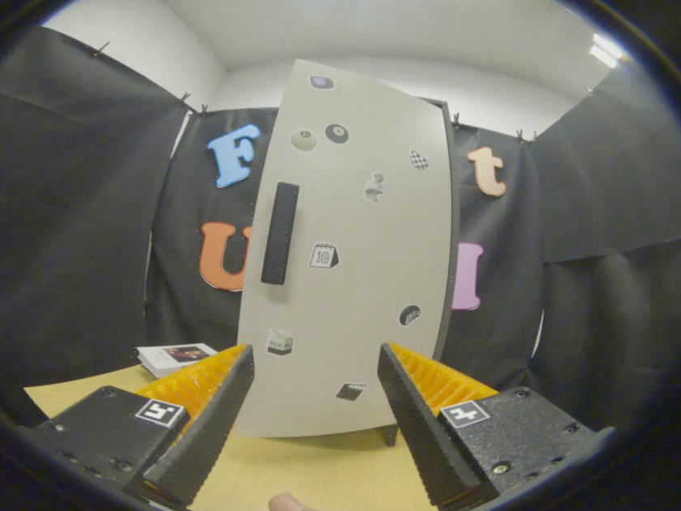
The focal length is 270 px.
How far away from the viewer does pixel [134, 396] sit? Around 63 mm
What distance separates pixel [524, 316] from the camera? Around 1020 mm
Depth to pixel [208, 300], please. Around 1026 mm
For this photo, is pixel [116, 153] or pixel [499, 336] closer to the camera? Pixel [116, 153]
